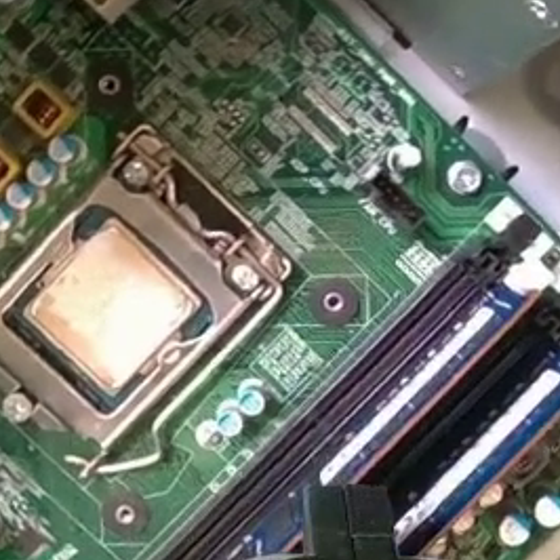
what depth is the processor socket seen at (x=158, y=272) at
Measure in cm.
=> 19.9 centimetres
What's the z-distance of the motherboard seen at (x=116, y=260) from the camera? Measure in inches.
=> 7.8 inches
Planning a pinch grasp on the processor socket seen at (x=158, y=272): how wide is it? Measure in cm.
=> 6.7 centimetres
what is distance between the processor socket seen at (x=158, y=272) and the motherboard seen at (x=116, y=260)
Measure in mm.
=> 10 millimetres
